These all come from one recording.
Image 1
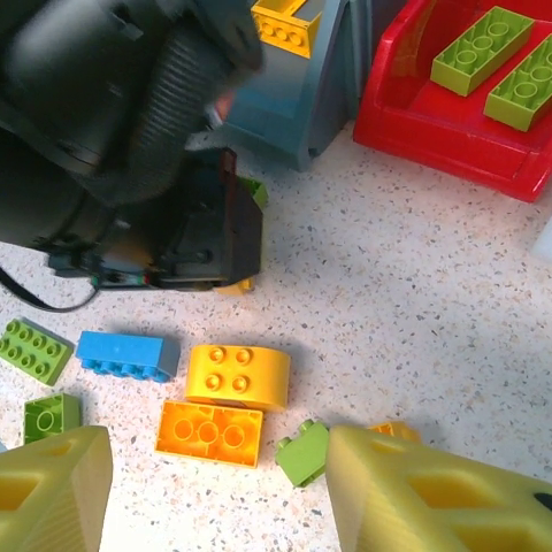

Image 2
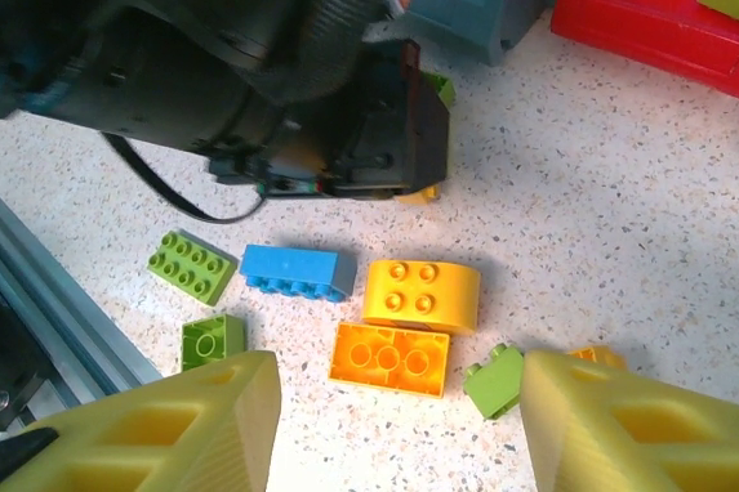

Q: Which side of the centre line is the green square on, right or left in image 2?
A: Left
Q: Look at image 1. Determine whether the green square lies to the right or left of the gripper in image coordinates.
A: Left
